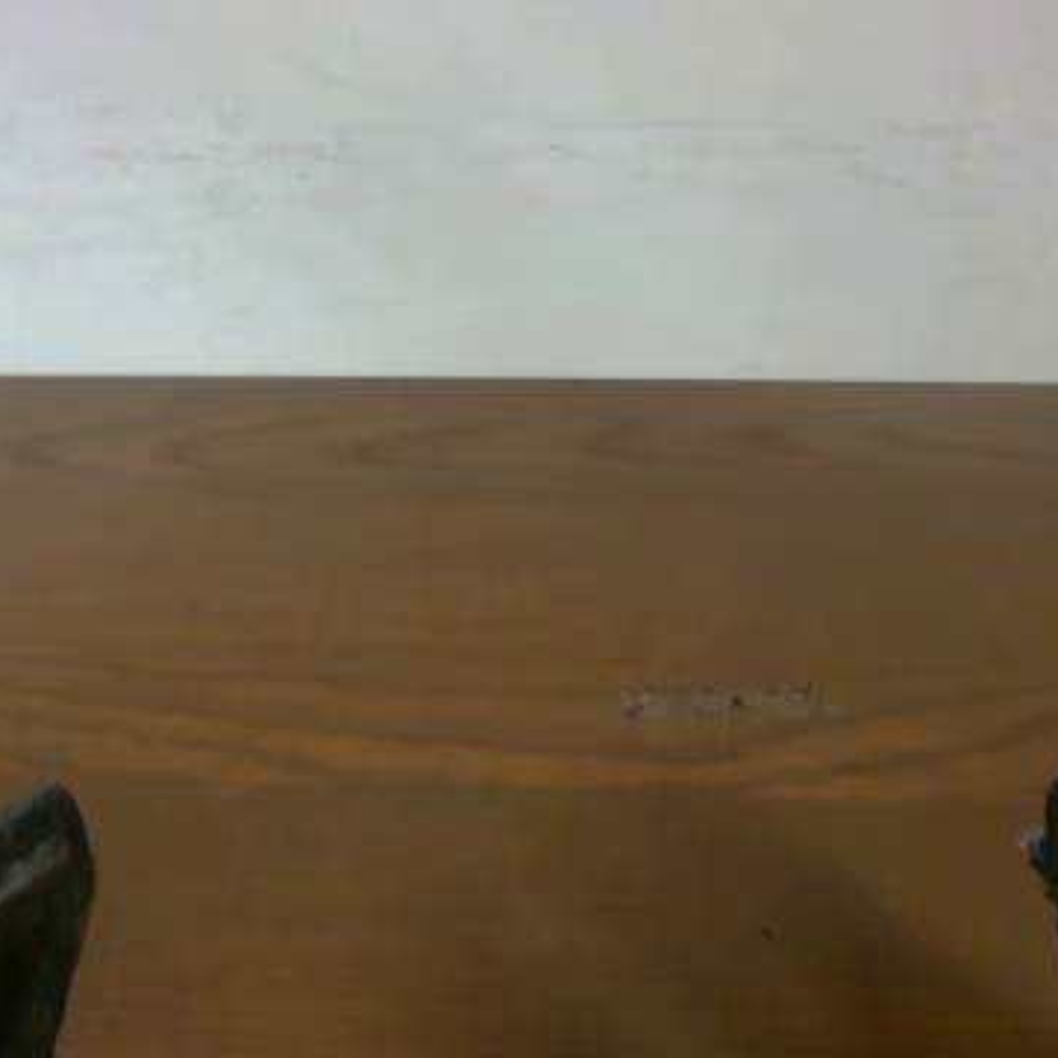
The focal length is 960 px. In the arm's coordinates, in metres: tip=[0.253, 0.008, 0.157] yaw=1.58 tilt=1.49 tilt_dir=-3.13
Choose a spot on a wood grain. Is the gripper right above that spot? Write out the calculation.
Wood grain: pixel (286, 606)
Spot straight below the gripper: below the image
Gap right in the image ≈ -0.113 m
Gap up in the image ≈ 0.273 m
Image right, in the arm's axes = (cos(yaw), sin(yaw)) = (cos(1.58), sin(1.58)) = (-0.009, 1.000)
Image up, in the arm's axes = (-sin(yaw), cos(yaw)) = (-1.000, -0.009)
Move = gap right × image right + gap up × image up = -0.113 × (-0.009, 1.000) + 0.273 × (-1.000, -0.009) = (-0.272, -0.115) m
Goal = tip + move = (0.253, 0.008) + (-0.272, -0.115) = (-0.019, -0.107) m
Length of the move = √((-0.272)² + (-0.115)²) = 0.295 m
Lined up (within 0.02 m)? 0.295 ≥ 0.02, so no
